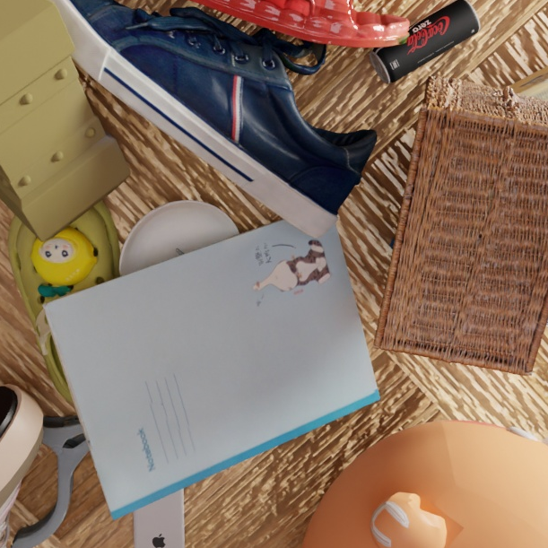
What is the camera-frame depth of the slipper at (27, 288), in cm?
66.3
